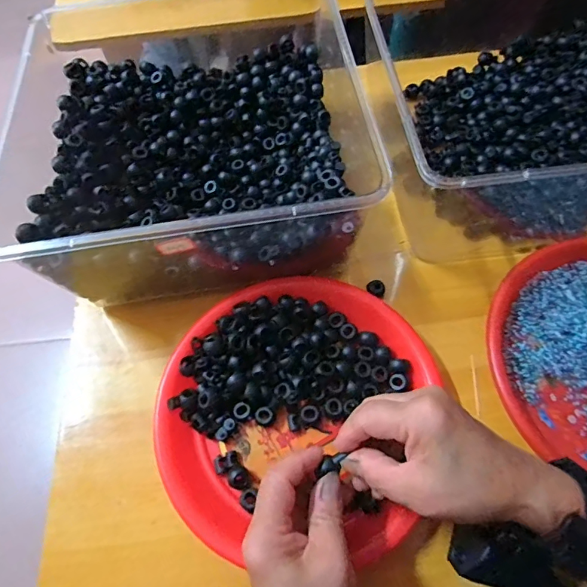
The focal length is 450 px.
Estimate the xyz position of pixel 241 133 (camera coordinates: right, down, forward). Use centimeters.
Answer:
(-5.9, -18.3, 50.3)

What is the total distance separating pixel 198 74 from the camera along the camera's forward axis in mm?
497

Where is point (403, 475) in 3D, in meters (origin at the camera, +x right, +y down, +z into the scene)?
(0.065, 0.107, 0.269)

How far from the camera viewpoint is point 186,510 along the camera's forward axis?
0.340m

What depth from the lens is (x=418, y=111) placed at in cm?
53.9

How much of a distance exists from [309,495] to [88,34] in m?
0.826

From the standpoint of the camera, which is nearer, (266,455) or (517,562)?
(517,562)

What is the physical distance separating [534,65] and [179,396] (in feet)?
1.735

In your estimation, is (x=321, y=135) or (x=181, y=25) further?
(x=181, y=25)

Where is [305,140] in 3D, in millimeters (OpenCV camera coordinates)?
(12, -164, 472)

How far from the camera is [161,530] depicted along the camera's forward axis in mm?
360

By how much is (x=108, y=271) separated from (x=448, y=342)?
30.7 centimetres

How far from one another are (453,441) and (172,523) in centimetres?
23.5

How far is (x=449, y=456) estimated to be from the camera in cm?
25.5

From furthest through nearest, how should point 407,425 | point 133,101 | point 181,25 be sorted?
1. point 181,25
2. point 133,101
3. point 407,425

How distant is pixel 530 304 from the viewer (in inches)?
16.19

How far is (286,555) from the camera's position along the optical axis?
26.5 cm

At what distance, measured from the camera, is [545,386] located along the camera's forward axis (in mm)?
386

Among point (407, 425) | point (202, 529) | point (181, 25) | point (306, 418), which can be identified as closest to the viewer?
point (407, 425)

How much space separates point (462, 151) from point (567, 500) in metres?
0.370

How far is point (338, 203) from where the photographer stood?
0.313 meters

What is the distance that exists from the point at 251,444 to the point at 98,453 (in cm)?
12.9

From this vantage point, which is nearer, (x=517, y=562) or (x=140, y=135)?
(x=517, y=562)
